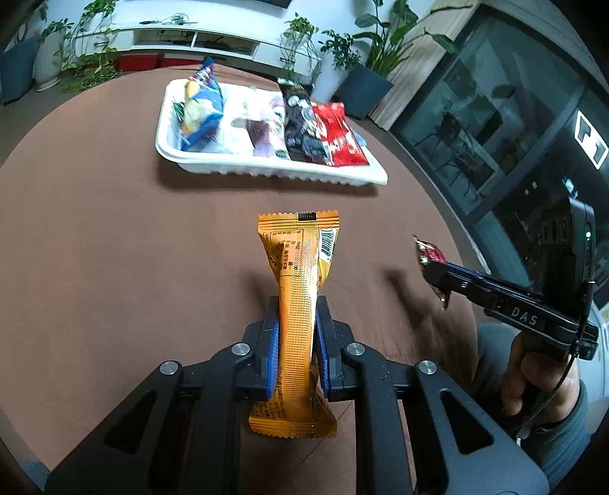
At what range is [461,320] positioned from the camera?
0.790ft

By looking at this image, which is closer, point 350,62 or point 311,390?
point 311,390

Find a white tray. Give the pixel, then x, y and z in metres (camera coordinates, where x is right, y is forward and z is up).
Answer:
[274,173], at (-0.021, 0.207, 0.068)

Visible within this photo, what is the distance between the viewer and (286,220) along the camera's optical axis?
126 millimetres

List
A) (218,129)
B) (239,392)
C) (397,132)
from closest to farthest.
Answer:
1. (239,392)
2. (218,129)
3. (397,132)

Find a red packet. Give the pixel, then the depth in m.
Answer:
[338, 133], 0.257 m

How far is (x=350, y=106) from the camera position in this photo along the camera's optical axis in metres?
2.045

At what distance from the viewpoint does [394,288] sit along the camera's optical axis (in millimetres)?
213

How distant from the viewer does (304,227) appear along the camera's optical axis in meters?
0.123

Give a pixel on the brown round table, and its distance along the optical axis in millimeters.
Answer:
(113,248), 116 millimeters

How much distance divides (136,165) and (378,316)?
24.5 centimetres

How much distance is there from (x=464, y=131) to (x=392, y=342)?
2768 mm

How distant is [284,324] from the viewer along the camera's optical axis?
3.80 inches

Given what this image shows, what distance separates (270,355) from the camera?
7.5cm

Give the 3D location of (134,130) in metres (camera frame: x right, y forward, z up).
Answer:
(-0.168, 0.176, 0.121)

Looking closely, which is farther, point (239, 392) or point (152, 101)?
point (152, 101)

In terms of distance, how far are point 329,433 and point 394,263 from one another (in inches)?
7.58

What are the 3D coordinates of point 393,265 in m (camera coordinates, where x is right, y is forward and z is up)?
(0.101, 0.232, -0.018)

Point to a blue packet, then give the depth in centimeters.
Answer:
(200, 110), 15.3 centimeters

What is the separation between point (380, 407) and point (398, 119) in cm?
315.4

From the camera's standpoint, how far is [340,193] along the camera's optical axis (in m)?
0.260

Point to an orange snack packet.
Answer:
(299, 289)

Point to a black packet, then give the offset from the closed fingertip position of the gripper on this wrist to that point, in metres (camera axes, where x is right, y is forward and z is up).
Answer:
(300, 122), offset (0.003, 0.097, 0.171)
